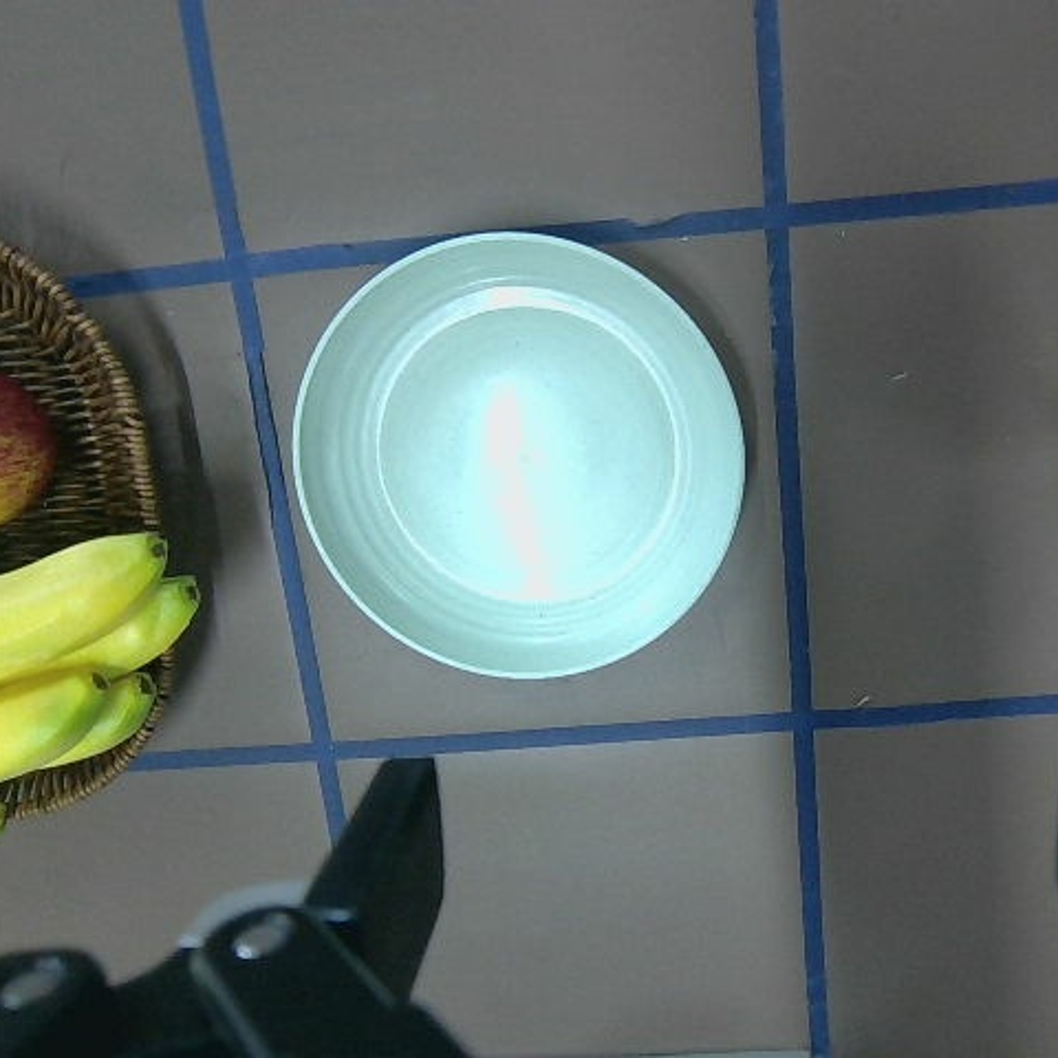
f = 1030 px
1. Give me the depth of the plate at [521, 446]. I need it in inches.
Roughly 18.3in
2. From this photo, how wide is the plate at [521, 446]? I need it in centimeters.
Roughly 19.6cm
